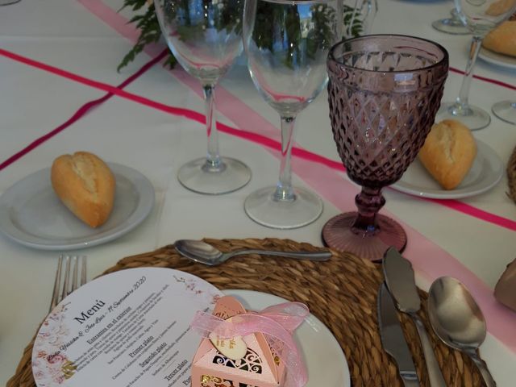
the depth at the spoon at column 219, row 257? Use centimetres. Format: JSON
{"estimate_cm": 75.6}
Find the distance between the round white plate at column 468, row 185 and the camera. Use centimetres. Format: JSON
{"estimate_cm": 88.6}
Estimate the true distance between the round white plate at column 468, row 185 and the spoon at column 219, row 257. Use centimetres. Format: JSON
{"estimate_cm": 28.0}
Need to know how long the spoon at column 219, row 257 is before moving on. Use centimetres. Format: JSON
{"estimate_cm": 13.1}
